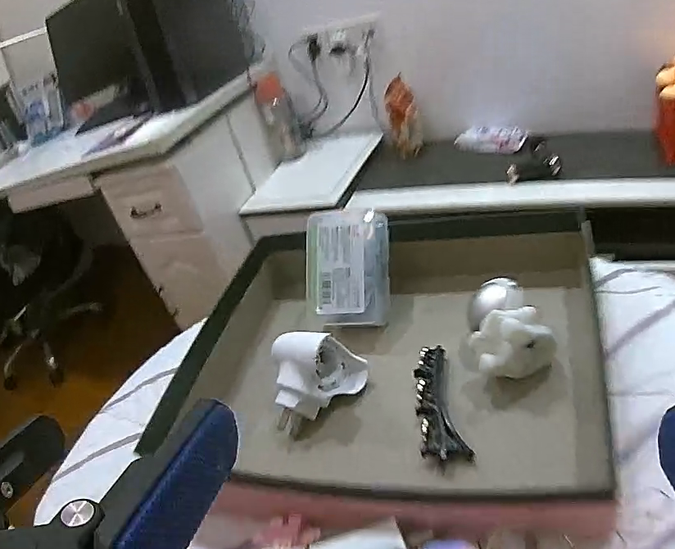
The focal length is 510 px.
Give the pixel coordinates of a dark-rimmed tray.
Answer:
(604, 357)

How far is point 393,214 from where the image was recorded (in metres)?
1.179

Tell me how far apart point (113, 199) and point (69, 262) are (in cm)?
80.9

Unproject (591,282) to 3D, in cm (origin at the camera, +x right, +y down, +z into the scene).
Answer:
(16.0, 0.6, 29.2)

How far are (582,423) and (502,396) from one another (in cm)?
5.7

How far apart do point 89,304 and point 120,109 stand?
86.7 centimetres

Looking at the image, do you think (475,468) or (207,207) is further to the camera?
(207,207)

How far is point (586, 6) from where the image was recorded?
3.365 feet

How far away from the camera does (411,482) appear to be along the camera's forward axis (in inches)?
11.00

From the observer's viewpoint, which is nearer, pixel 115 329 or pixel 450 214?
pixel 450 214

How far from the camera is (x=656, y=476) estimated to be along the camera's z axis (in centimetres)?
22.4

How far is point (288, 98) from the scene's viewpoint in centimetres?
148.9

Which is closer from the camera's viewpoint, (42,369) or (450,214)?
(450,214)

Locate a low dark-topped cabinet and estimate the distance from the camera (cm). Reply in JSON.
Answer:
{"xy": [618, 161], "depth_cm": 105.8}

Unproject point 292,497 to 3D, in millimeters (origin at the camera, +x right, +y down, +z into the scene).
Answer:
(-28, 118, 251)

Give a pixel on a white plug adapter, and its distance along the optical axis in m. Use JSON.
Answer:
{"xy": [315, 366], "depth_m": 0.318}

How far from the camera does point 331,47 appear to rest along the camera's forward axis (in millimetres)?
1349

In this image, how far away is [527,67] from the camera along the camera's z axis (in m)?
1.186

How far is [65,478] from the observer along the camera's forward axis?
1.194 feet

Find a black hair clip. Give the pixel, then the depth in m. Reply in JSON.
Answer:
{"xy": [437, 406], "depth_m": 0.303}

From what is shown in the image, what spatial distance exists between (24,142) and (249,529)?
2.419 meters

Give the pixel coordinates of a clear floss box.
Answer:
(349,269)
